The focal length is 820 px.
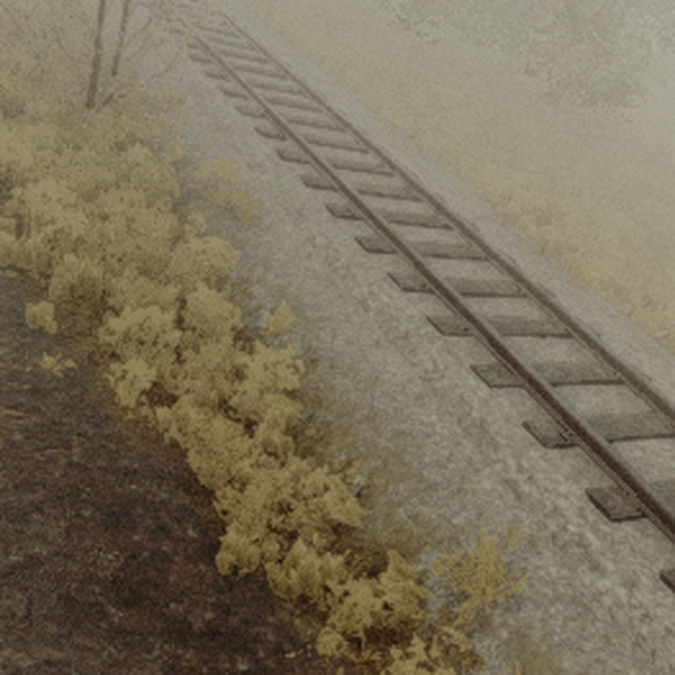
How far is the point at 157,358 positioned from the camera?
26.8 ft

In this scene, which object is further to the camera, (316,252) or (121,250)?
(316,252)

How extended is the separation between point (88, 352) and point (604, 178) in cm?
1545

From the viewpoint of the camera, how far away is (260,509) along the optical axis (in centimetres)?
644

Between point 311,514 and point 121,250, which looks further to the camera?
point 121,250

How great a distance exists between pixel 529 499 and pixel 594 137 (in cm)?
1963

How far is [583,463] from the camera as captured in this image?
7601mm

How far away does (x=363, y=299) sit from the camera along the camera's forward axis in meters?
9.63

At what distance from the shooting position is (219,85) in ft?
49.8

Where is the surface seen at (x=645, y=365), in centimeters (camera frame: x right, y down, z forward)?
(395, 36, 1009)

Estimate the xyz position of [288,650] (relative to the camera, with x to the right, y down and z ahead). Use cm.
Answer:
(-31, 220, 585)

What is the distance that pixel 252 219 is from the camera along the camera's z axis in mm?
10536

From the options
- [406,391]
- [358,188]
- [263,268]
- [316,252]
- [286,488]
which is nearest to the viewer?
[286,488]

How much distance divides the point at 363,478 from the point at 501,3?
21.5 meters

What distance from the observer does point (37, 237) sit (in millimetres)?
9288

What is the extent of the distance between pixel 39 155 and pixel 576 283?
7686 millimetres

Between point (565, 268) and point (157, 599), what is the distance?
9.85 metres

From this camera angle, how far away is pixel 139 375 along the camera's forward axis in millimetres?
7581

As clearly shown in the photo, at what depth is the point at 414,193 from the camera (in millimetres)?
13028

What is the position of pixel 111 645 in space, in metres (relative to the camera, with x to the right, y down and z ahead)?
(-1.44, 2.02, 5.58)

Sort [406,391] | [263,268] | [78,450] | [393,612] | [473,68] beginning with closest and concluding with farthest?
[393,612]
[78,450]
[406,391]
[263,268]
[473,68]

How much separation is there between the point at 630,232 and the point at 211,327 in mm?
10719

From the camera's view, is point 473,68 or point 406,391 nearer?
point 406,391
